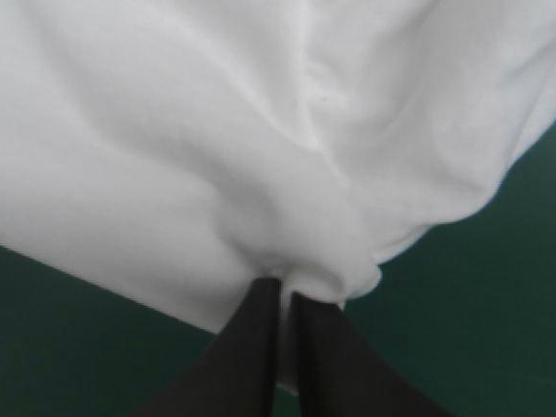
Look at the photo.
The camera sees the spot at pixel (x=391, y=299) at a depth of 5.9 inches.
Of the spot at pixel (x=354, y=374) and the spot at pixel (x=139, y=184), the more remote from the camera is the spot at pixel (x=139, y=184).
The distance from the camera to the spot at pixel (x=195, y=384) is 2.9 inches.
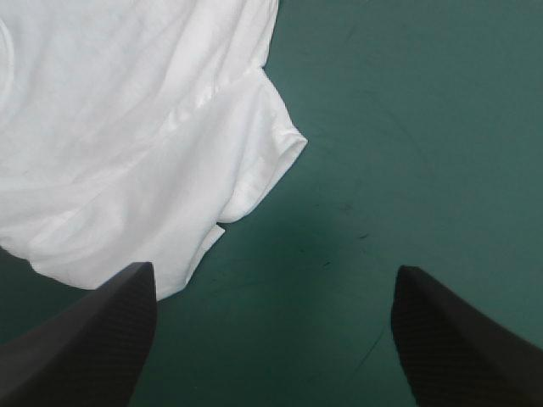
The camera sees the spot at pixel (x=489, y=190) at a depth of 11.4 inches.
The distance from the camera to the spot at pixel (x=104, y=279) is 11.4 inches.
